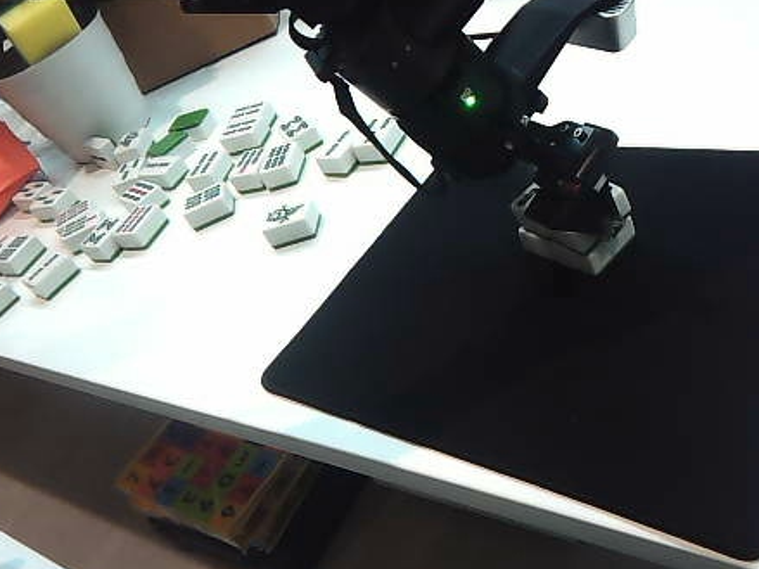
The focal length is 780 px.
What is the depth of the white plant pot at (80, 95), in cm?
92.8
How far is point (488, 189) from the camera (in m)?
0.628
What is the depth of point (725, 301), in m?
0.459
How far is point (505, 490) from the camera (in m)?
0.430
